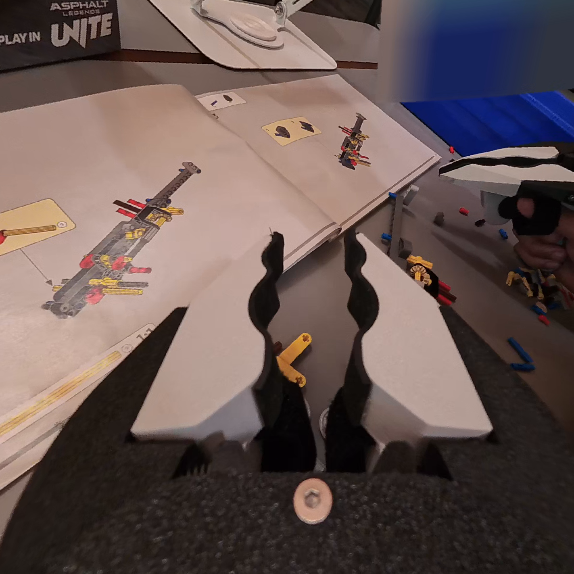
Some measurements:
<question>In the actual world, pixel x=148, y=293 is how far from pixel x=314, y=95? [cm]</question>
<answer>33.5 cm</answer>
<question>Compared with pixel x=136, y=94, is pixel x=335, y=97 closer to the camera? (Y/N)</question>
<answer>N</answer>
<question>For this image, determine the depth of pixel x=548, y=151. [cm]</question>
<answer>26.5 cm</answer>
